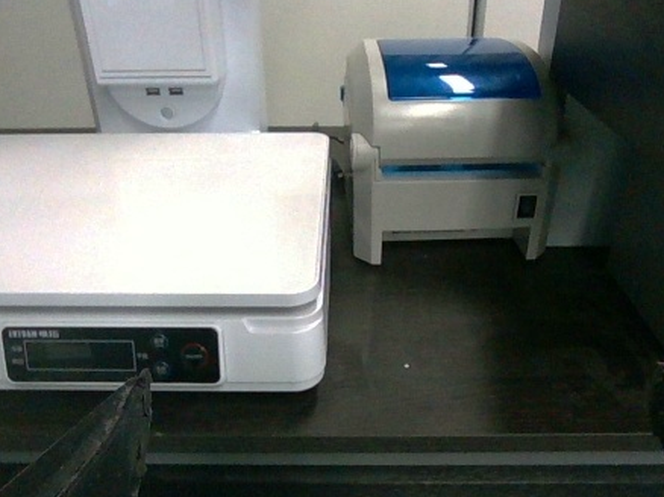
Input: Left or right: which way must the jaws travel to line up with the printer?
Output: right
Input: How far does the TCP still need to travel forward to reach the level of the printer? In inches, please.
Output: 15.6in
